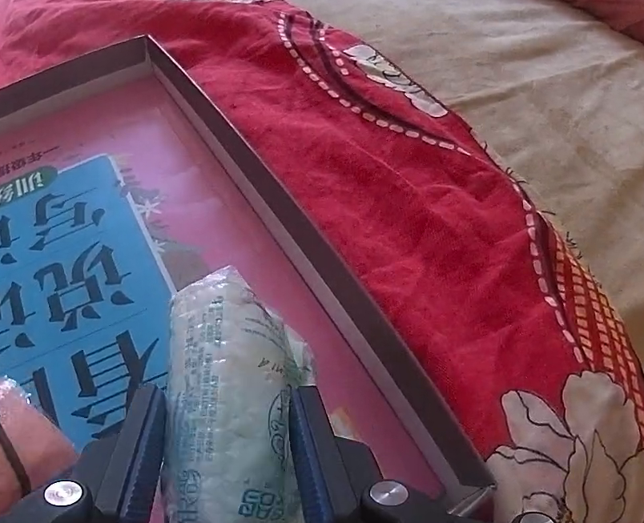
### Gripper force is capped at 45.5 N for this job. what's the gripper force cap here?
45.5 N

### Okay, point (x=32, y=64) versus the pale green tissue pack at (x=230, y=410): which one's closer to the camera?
the pale green tissue pack at (x=230, y=410)

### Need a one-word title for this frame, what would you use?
Grasping

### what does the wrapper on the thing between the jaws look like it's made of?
thin clear plastic

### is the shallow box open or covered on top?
open

